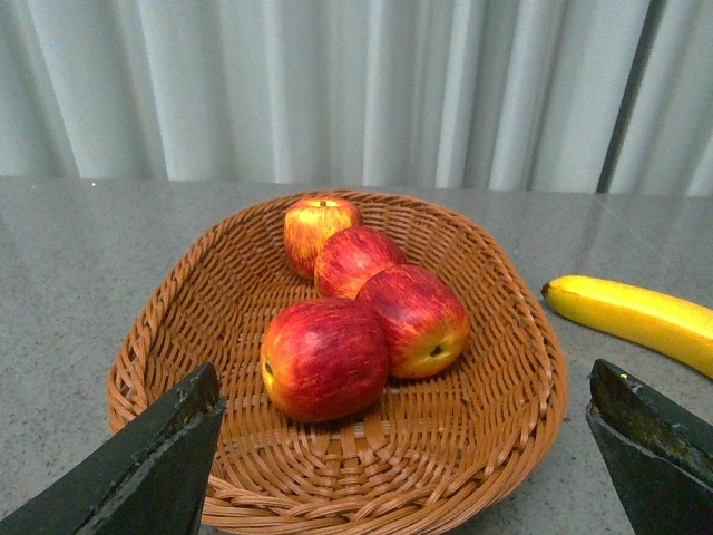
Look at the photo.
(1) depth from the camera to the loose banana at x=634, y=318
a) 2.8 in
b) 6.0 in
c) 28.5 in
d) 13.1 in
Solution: d) 13.1 in
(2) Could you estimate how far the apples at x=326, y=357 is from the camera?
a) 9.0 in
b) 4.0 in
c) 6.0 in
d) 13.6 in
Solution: a) 9.0 in
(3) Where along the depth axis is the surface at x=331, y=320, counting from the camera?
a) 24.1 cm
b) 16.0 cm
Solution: a) 24.1 cm
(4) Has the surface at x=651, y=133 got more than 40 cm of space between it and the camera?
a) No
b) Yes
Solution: b) Yes
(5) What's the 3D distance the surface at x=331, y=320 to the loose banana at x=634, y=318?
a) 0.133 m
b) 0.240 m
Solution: b) 0.240 m
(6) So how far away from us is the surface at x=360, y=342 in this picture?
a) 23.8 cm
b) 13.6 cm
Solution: a) 23.8 cm
